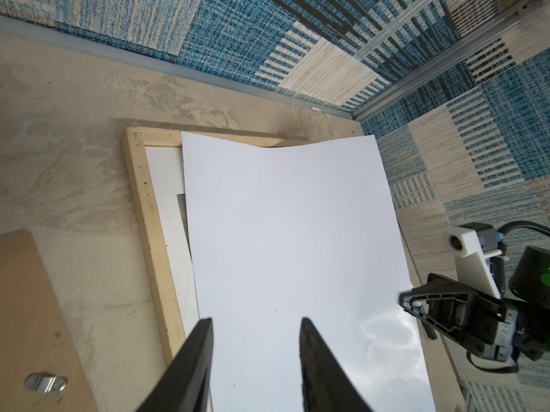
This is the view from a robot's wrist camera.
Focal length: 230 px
What left-right shift would put the TCP in line with the metal clip?
1: 0.139 meters to the left
2: 0.139 meters to the right
Answer: 1
What left-right shift would put the TCP in line with the white sheet at x=296, y=248?
1: 0.060 meters to the right
2: 0.060 meters to the left
Answer: 1
What's the forward offset of the metal clip from the fingertips along the tool axis?
Answer: 0.025 meters.
In the picture from the camera on the wrist, what's the up/down difference between the metal clip and the gripper's direction line?
1: 0.082 meters down
2: 0.082 meters up
Answer: 1
depth from camera for the white sheet at x=296, y=248
1: 0.188 meters
2: 0.314 meters
Answer: 2
